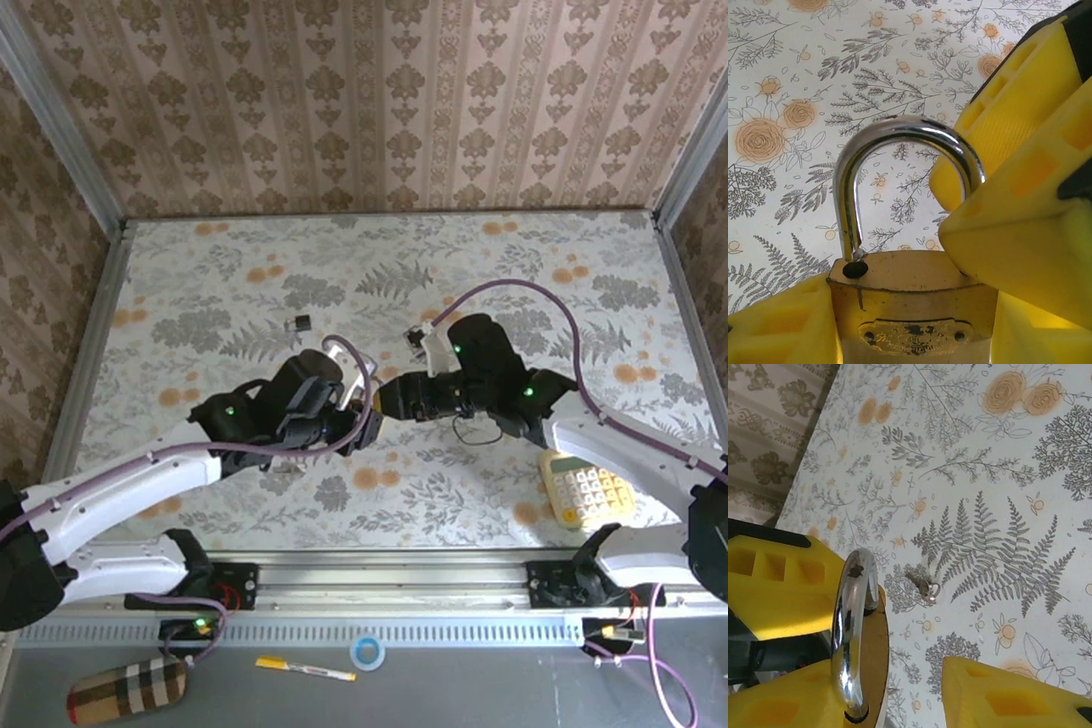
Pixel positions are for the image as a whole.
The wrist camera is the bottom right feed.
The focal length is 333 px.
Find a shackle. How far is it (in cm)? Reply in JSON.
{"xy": [847, 641], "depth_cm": 7.3}
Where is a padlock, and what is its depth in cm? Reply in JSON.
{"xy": [922, 585], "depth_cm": 31.9}
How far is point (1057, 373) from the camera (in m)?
0.263
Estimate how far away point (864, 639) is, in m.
0.108
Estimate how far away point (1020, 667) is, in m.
0.240
